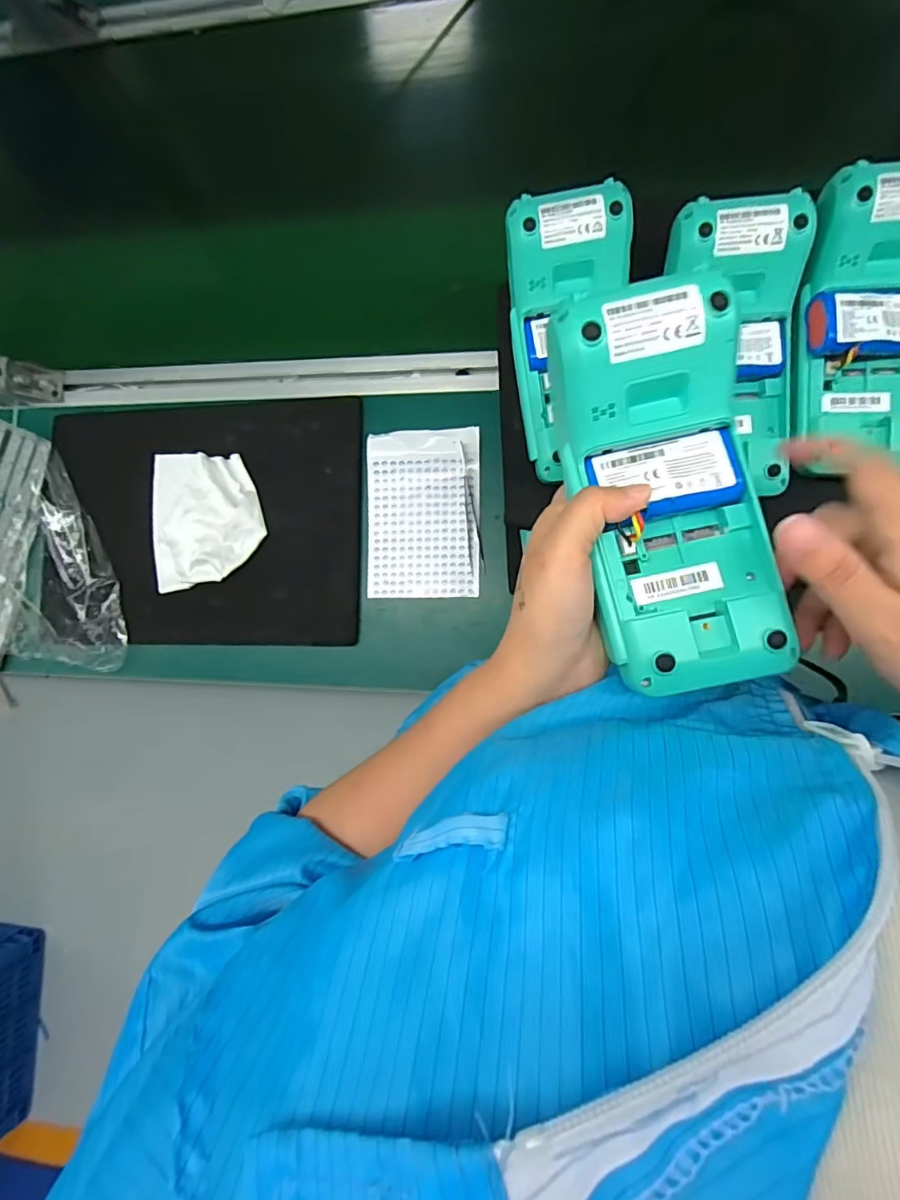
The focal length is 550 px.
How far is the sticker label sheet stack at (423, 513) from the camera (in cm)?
53.6
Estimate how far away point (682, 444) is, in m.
0.225
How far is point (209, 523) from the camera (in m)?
0.546
